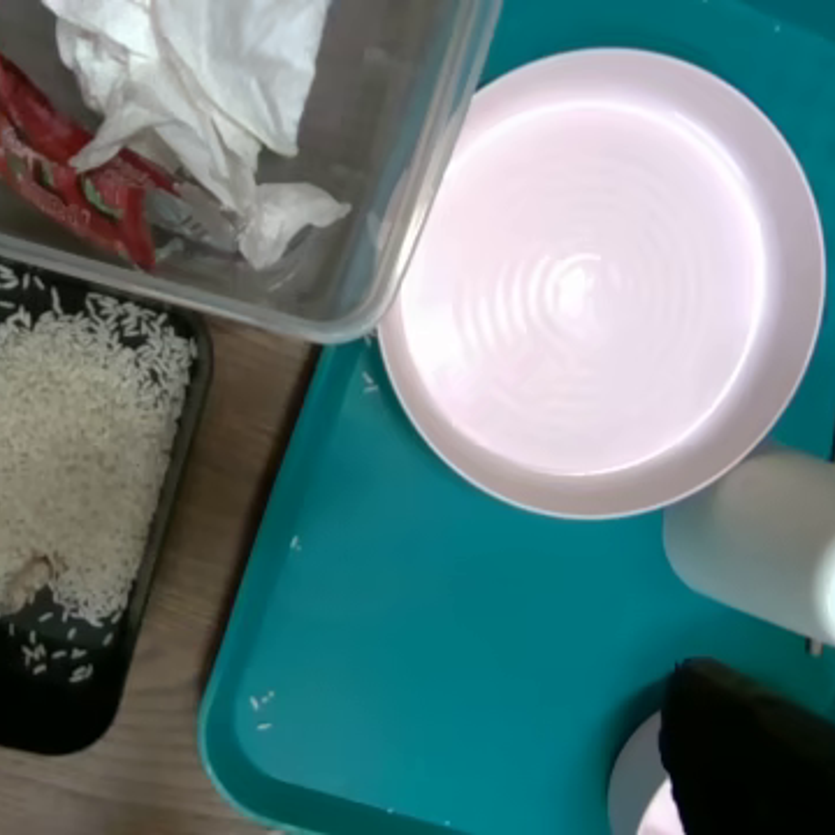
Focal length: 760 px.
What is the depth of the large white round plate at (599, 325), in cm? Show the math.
Actual size ≈ 18.9 cm
Edges: (527, 509), (705, 73)
Apparent size = √((705 - 527)² + (509 - 73)²) = 471 px
Distance from the camera = focal length · actual size / apparent size = 760 · 18.9 / 471 = 30.5 cm
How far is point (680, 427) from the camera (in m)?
0.33
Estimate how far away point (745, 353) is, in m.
0.33
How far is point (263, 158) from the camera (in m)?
0.29
